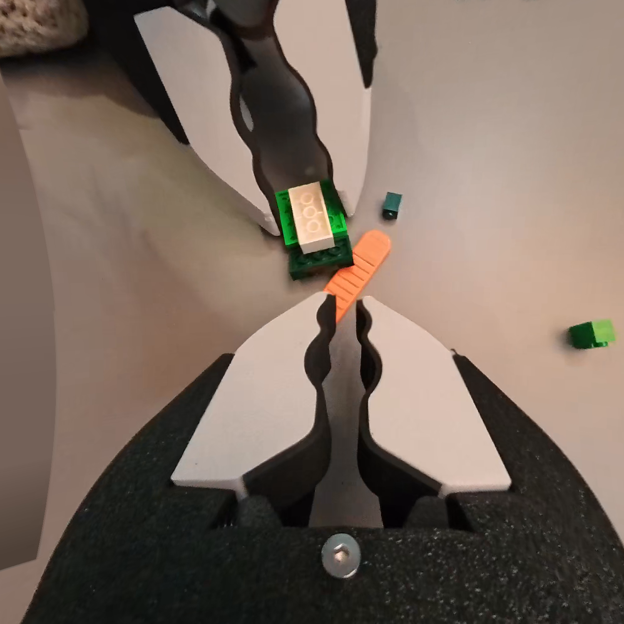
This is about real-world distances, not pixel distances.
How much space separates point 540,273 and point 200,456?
0.167m

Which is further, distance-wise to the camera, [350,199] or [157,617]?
[350,199]

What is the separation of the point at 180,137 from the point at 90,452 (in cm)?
15.7

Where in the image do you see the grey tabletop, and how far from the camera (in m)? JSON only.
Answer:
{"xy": [551, 183], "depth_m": 0.163}

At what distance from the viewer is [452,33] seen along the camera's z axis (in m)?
0.193

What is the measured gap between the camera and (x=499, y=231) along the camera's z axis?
163 mm

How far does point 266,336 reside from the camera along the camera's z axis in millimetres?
103

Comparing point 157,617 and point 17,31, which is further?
point 17,31

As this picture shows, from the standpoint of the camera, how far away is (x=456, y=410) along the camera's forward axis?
74 millimetres

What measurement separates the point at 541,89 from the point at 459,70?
4.6 centimetres

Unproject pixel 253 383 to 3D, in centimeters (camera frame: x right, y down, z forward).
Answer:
(-1.4, 1.8, 8.6)

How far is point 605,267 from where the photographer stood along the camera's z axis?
14.9cm

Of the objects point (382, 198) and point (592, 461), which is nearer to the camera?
point (592, 461)

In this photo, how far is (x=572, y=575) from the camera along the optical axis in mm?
46

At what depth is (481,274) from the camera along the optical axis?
0.525ft

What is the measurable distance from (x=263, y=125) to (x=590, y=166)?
0.179 m

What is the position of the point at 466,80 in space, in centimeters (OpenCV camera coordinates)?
(8.9, -13.0, 18.5)

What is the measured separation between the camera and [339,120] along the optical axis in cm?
14.0
